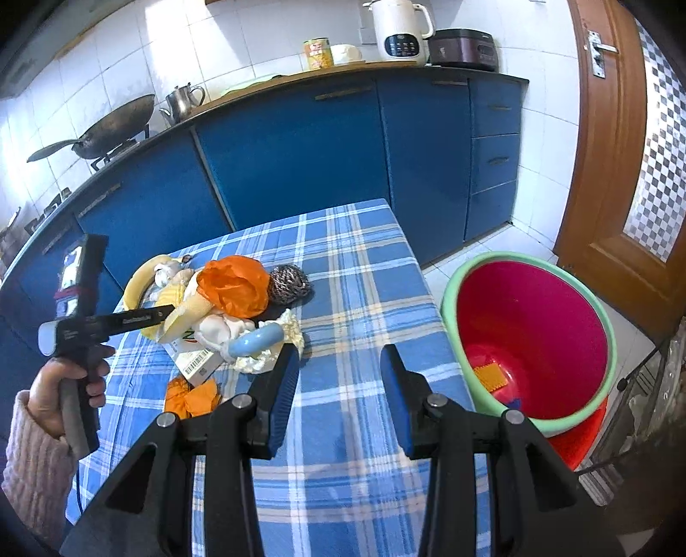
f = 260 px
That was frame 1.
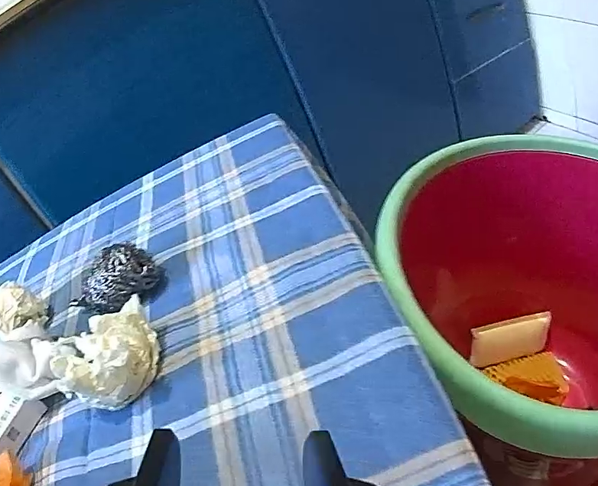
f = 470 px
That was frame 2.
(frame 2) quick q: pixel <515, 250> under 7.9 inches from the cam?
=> No
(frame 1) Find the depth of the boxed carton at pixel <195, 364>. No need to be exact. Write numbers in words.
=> Nine inches
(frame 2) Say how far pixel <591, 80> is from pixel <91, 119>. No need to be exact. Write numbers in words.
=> Forty-eight inches
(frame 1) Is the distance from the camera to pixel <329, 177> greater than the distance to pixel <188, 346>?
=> Yes
